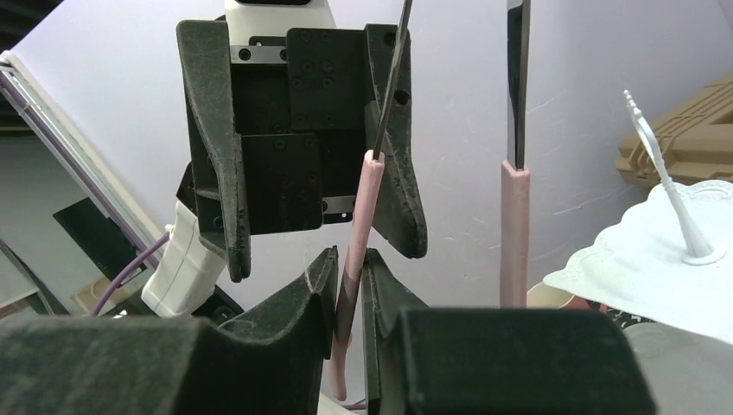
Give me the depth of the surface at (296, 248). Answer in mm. 715
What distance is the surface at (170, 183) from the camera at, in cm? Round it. 71
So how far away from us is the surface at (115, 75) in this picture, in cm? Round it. 67
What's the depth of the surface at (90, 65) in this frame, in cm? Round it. 67
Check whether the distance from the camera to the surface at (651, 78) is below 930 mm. yes
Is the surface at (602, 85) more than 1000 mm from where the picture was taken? no
